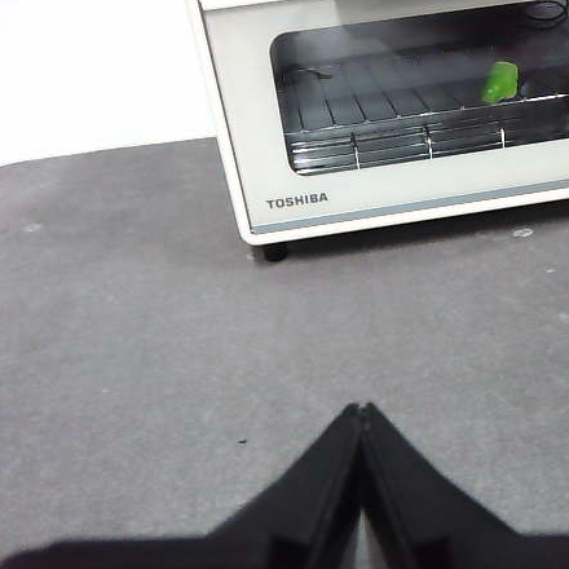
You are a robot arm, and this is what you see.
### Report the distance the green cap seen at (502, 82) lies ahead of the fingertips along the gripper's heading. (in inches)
The approach depth from the fingertips to the green cap seen at (502, 82) is about 11.9 in.

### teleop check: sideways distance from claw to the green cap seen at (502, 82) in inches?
The side-to-side move that centers the gripper on the green cap seen at (502, 82) is 3.6 in to the right.

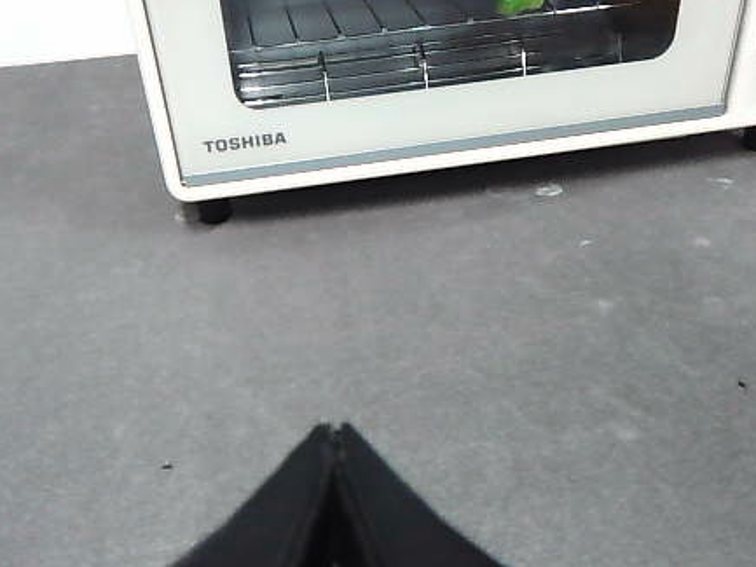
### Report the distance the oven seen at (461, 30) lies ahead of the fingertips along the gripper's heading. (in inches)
The approach depth from the fingertips to the oven seen at (461, 30) is about 11.9 in.

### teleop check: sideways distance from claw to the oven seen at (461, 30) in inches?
The side-to-side move that centers the gripper on the oven seen at (461, 30) is 2.4 in to the right.

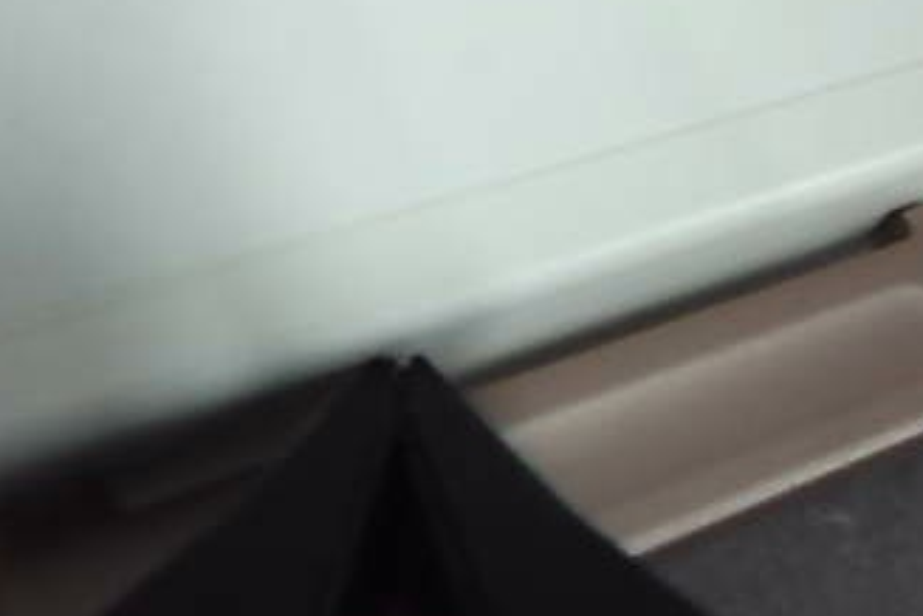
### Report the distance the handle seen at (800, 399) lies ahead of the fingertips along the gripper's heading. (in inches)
The approach depth from the fingertips to the handle seen at (800, 399) is about 0.9 in.

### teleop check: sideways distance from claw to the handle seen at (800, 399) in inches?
The side-to-side move that centers the gripper on the handle seen at (800, 399) is 1.8 in to the right.

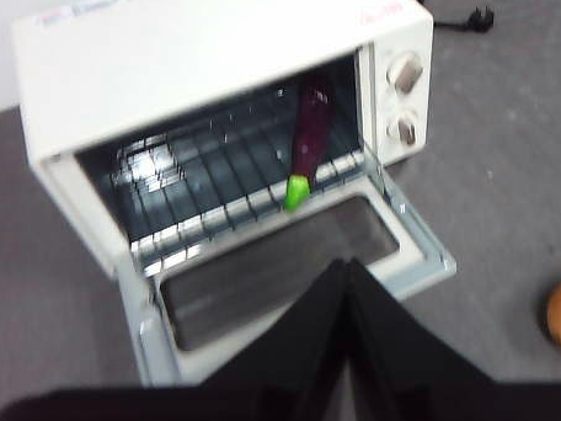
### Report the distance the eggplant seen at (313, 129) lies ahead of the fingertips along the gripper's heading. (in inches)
The approach depth from the fingertips to the eggplant seen at (313, 129) is about 16.7 in.

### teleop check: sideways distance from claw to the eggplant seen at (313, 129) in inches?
The side-to-side move that centers the gripper on the eggplant seen at (313, 129) is 1.3 in to the left.

